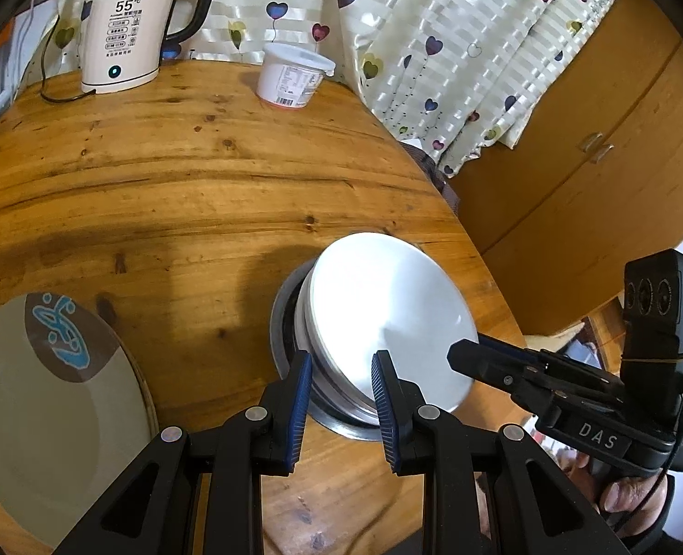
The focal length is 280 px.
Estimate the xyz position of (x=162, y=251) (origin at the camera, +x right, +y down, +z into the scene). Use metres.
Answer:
(-0.135, -0.020, 0.182)

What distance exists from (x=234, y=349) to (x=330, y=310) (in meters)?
0.081

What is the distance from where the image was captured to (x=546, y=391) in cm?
9.7

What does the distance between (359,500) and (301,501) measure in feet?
0.134

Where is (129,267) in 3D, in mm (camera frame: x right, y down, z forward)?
(-153, -9, 163)

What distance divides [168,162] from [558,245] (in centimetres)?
103.1

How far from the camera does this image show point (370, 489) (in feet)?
0.508

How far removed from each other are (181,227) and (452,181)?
106.7 centimetres

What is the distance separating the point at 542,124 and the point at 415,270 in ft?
3.191

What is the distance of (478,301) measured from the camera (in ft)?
1.059

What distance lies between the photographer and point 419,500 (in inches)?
6.36

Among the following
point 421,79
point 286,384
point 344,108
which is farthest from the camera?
point 421,79

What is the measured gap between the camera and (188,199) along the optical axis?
21.6 centimetres

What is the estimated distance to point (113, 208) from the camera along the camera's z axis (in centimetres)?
17.6

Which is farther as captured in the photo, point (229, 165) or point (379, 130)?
point (379, 130)

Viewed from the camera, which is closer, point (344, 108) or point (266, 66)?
point (266, 66)

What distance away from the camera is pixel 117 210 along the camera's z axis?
178 millimetres

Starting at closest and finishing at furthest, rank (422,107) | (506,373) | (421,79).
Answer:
(506,373) → (421,79) → (422,107)

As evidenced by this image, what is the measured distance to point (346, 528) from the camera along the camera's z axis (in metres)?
0.132

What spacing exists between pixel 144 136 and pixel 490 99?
95.1 cm

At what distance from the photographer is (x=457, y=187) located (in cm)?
101.9

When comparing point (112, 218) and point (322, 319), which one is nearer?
point (322, 319)

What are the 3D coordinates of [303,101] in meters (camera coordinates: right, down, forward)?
(-0.060, -0.281, 0.387)
